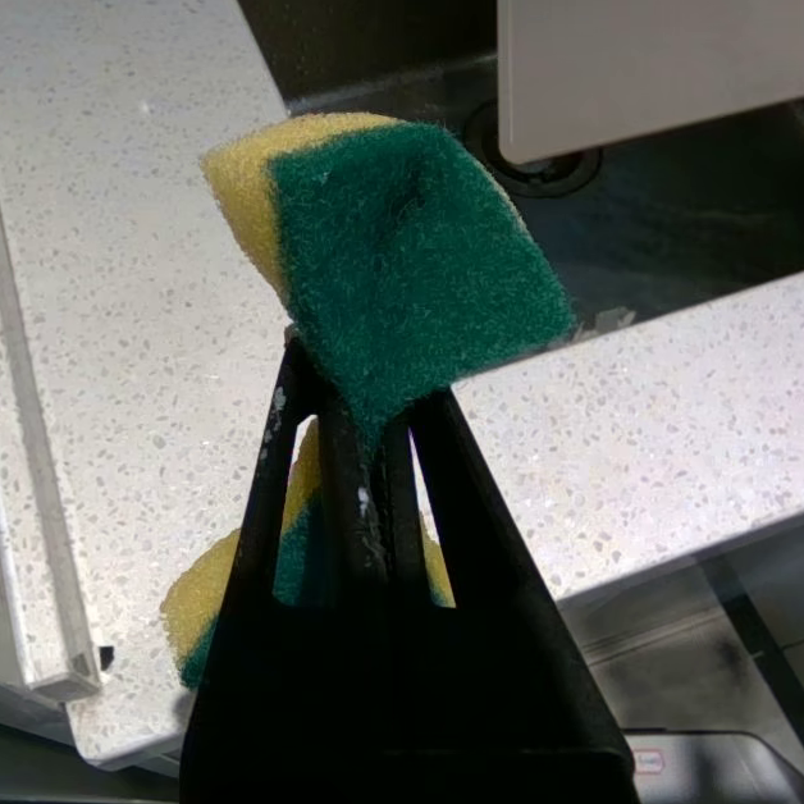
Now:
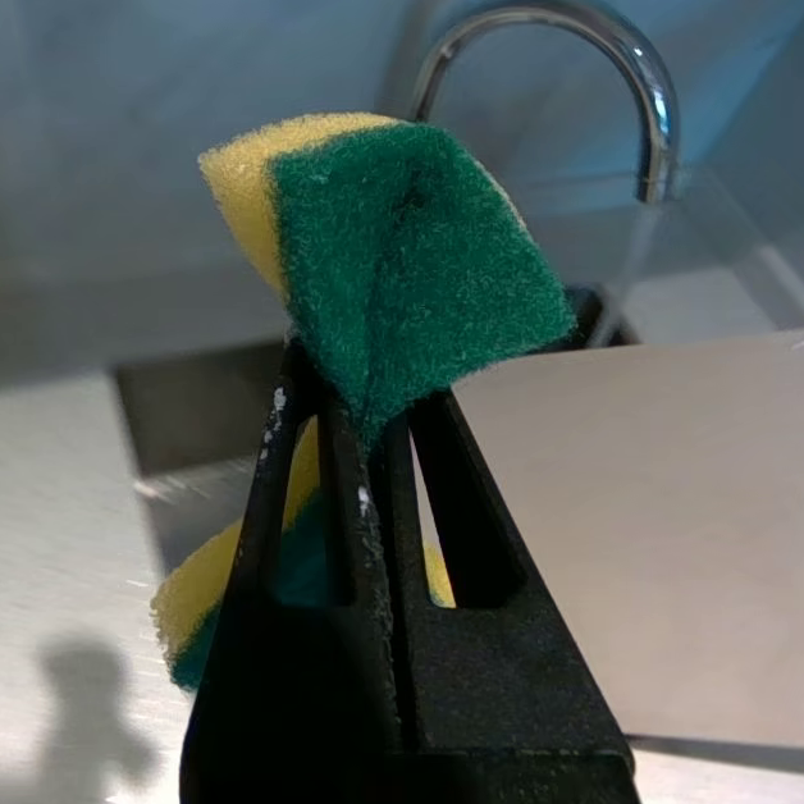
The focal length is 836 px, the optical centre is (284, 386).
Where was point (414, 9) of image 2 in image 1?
out of view
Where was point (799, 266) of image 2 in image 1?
out of view
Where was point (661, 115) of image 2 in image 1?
out of view
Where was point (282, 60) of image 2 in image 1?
out of view
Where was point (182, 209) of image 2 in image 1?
out of view
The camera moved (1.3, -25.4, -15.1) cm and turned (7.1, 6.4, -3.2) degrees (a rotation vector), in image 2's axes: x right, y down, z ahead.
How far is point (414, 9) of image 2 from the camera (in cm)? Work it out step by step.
Match in image 1: out of view, so can't triangulate
Depth ≈ 60.5 cm
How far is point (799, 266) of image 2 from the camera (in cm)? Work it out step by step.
Match in image 1: out of view, so can't triangulate
Depth ≈ 80.8 cm
